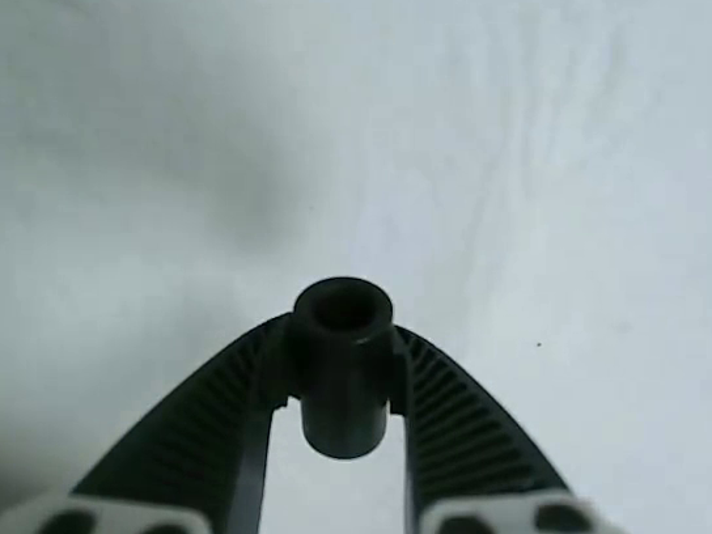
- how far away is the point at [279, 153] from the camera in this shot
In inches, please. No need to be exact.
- 6in from the camera.
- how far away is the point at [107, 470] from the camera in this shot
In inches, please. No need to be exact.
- 3in from the camera.
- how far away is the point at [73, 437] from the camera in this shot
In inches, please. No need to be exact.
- 7in from the camera.
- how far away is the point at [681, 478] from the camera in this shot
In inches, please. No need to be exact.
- 8in from the camera.
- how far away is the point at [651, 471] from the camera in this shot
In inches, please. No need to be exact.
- 8in from the camera.
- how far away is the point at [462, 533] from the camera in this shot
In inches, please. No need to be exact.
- 3in from the camera.
